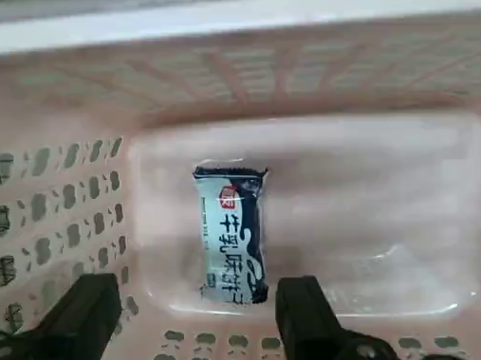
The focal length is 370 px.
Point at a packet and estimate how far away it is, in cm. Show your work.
Location: (231, 234)
Endpoints: (229, 301), (230, 167)
Span in pixels = √((230 - 229)² + (301 - 167)²) = 134 px
Actual span ≈ 8.9 cm
Depth = focal length · actual span / span in pixels = 370 · 8.9 / 134 = 24.6 cm
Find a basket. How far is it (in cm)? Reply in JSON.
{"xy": [412, 223], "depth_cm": 24.1}
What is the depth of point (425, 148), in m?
0.233
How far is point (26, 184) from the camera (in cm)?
16.4
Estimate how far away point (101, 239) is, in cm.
22.5
